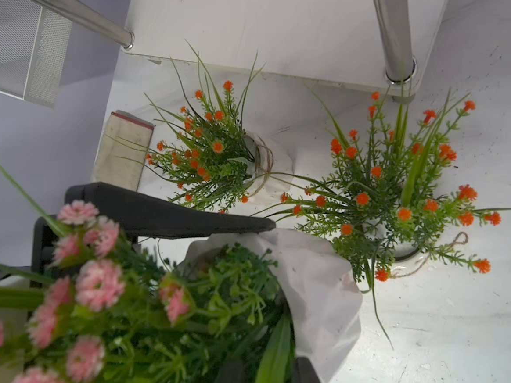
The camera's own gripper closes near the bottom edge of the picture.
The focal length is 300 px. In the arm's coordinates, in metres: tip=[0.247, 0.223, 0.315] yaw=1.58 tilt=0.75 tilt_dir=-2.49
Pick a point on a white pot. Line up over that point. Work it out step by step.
White pot: at (273, 160)
Where the gripper would land: (265, 375)
Error right in the picture ≈ -0.119 m (measured parallel to the ground, though from here the point appears right of the landing spot)
Error up in the picture ≈ 0.135 m
Picture right, in the arm's axes = (cos(yaw), sin(yaw)) = (cos(1.58), sin(1.58)) = (-0.009, 1.000)
Picture up, in the arm's axes = (-sin(yaw), cos(yaw)) = (-1.000, -0.009)
Move = error right * picture right + error up * picture up = -0.119 * (-0.009, 1.000) + 0.135 * (-1.000, -0.009) = (-0.134, -0.120) m
New position = tip + move = (0.247, 0.223) + (-0.134, -0.120) = (0.113, 0.103) m
Distance to move = sqrt((-0.134)^2 + (-0.120)^2) = 0.180 m
Lined up to begin with (within 0.02 m)? 0.180 >= 0.02, so no
